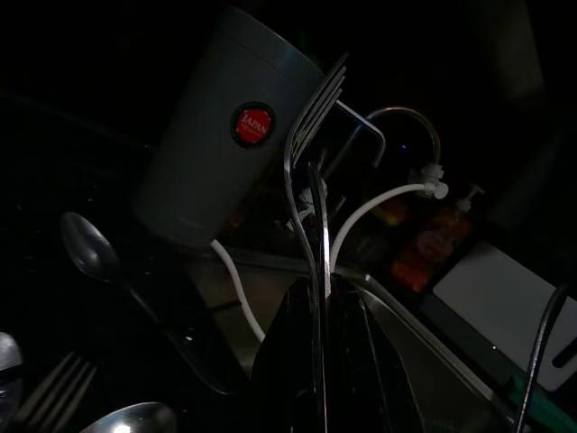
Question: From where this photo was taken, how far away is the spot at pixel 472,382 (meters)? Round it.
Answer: Roughly 0.63 meters.

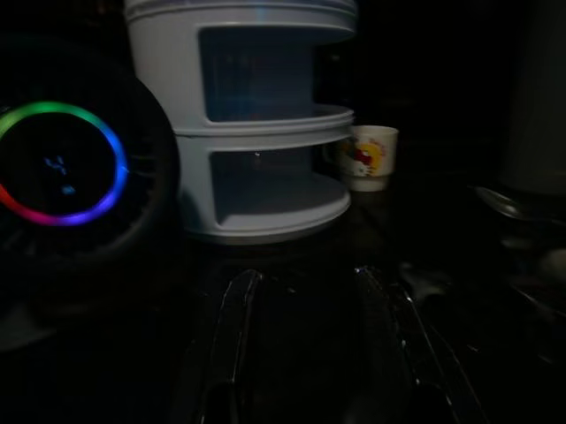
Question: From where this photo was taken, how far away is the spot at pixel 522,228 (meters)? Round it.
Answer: Roughly 0.38 meters.

